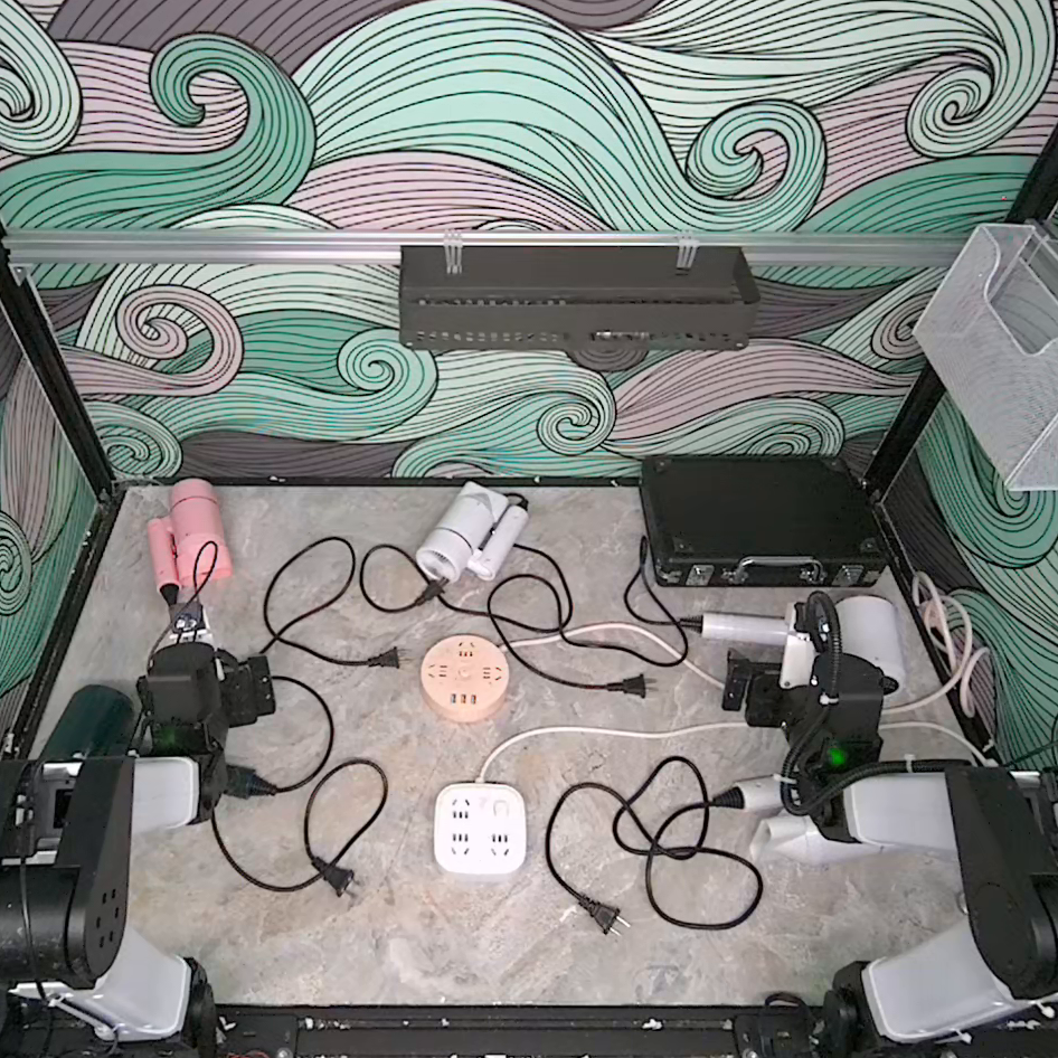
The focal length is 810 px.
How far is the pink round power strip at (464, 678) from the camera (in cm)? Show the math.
Endpoints: (433, 647), (494, 708)
Real size ≈ 10.7 cm
Size in pixels = sqrt((494 - 433)^2 + (708 - 647)^2) = 86 px
Depth = focal length * real size / size in pixels = 810 * 10.7 / 86 = 100.8 cm
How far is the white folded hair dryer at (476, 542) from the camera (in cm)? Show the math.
Endpoints: (436, 522), (516, 562)
Real size ≈ 12.2 cm
Size in pixels = sqrt((516 - 436)^2 + (562 - 522)^2) = 89 px
Depth = focal length * real size / size in pixels = 810 * 12.2 / 89 = 111.0 cm
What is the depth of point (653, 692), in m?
1.00
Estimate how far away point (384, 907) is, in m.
0.84
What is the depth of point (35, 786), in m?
0.52
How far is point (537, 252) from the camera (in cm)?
96.4
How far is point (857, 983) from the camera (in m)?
0.66
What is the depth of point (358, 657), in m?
1.04
